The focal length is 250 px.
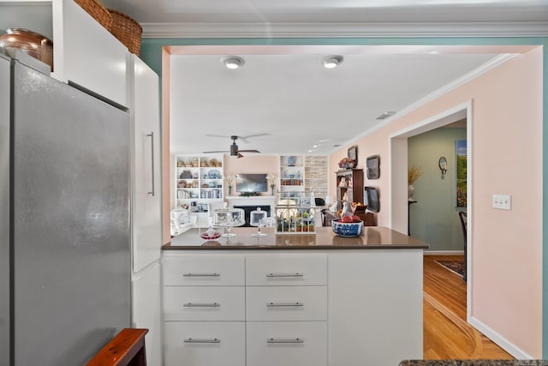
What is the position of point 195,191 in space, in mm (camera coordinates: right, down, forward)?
(-2521, 276, 8055)

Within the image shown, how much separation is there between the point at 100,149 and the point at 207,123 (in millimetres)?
3192

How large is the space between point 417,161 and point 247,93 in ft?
11.9

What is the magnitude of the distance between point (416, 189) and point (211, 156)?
19.0ft

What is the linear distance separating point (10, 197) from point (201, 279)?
113 centimetres

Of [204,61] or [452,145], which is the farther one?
[452,145]

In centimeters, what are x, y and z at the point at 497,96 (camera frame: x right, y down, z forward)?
(190, -73, 212)

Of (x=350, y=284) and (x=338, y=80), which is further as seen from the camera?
(x=338, y=80)

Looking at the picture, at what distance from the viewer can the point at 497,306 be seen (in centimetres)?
212

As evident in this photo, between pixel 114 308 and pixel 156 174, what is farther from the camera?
pixel 156 174

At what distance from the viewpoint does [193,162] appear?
26.6 feet

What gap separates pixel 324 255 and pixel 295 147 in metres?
5.38

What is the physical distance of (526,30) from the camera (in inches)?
68.9

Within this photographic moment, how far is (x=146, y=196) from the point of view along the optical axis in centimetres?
145

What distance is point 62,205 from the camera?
0.85 m

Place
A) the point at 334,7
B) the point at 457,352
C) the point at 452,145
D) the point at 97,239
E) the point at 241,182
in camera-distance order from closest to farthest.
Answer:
1. the point at 97,239
2. the point at 334,7
3. the point at 457,352
4. the point at 452,145
5. the point at 241,182

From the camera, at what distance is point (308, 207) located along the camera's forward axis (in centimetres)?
198

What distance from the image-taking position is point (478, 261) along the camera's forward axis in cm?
233

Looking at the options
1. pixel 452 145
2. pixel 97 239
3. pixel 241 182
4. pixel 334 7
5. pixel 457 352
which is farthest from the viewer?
pixel 241 182

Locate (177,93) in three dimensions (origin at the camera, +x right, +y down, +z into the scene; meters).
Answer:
(-1.07, -1.00, 2.78)

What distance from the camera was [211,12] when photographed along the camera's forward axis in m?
1.62

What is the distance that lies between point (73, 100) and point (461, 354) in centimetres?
299

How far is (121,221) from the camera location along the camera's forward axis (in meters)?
1.20
